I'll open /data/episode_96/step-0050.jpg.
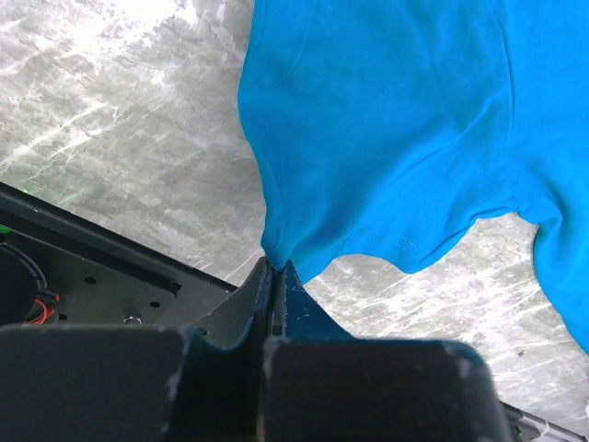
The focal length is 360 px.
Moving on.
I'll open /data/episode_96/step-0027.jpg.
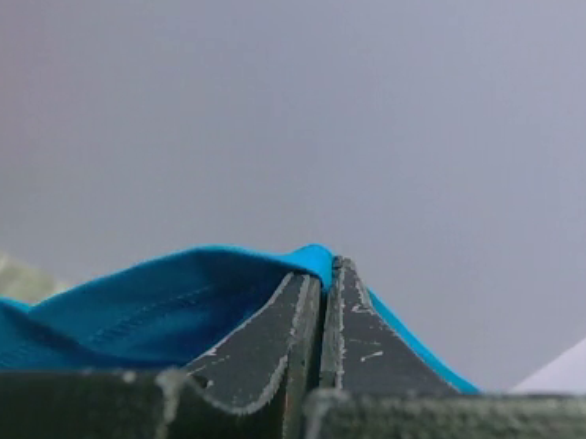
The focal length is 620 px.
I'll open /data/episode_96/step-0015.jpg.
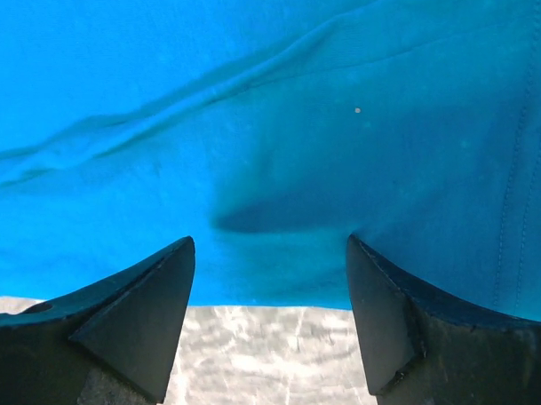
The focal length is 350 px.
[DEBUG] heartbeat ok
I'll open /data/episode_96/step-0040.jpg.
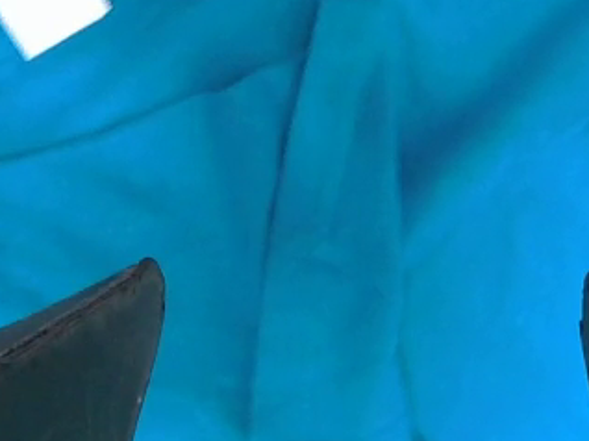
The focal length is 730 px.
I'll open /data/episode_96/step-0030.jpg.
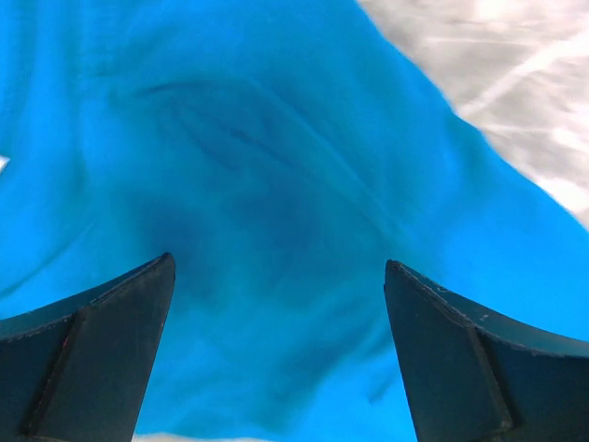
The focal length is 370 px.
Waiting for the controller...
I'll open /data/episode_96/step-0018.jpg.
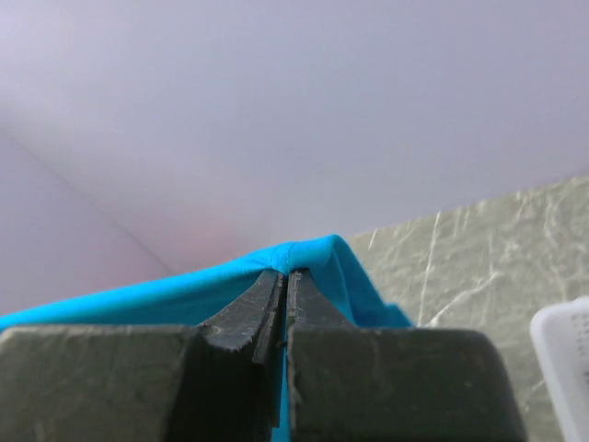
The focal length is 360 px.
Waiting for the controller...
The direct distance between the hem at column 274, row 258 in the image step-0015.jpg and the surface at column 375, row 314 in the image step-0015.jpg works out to 67 millimeters.
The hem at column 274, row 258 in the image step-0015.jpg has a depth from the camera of 161 millimeters.
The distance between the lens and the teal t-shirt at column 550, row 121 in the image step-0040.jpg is 266 millimeters.
